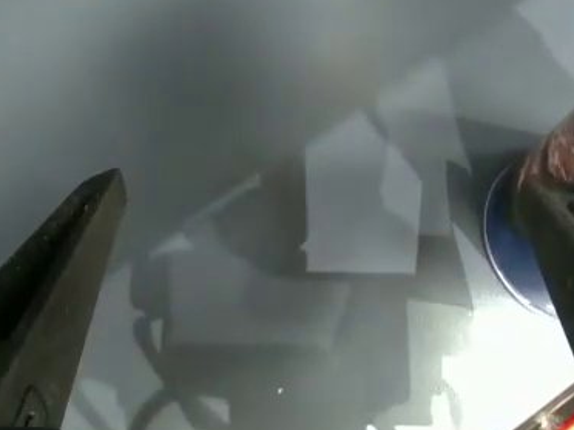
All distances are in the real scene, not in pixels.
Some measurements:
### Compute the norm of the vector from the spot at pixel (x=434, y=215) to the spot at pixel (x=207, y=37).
Roughly 115 mm in a straight line.

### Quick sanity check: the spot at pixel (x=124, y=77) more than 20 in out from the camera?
No

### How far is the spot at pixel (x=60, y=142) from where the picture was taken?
The camera is 201 mm from the spot at pixel (x=60, y=142).

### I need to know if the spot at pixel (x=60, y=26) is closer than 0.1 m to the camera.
No

